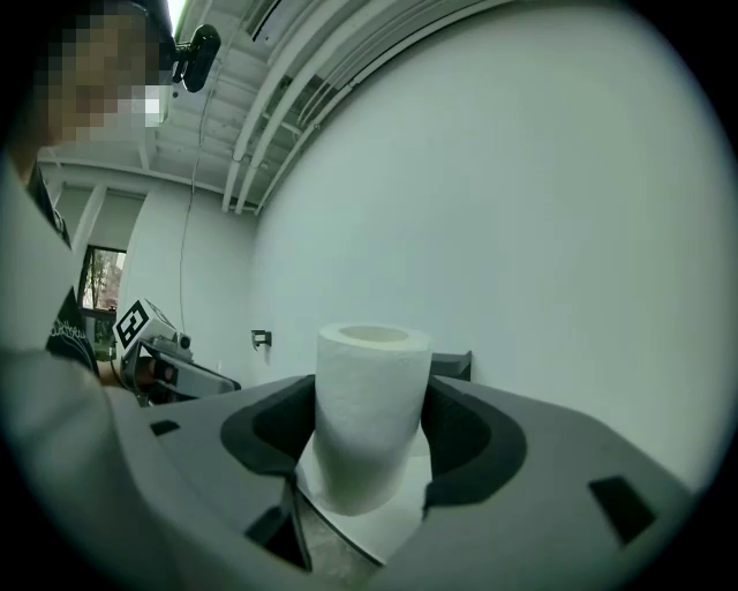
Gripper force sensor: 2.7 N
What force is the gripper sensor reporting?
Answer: 2.7 N
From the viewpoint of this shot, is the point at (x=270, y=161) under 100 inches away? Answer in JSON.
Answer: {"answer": true}
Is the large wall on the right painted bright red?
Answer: No, it's pale.
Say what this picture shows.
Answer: A fisheye view of a gripper holding a white paper roll in a pale-walled room, with a person standing at the left.
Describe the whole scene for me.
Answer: A gripper with grey and black jaws holds a white paper roll upright in a room with pale walls. On the left is a person with a blurred face, near another device that carries a black-and-white square marker. White pipes run along the ceiling, and there is a window in the background.
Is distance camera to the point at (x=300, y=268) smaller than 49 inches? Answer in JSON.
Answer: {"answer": true}
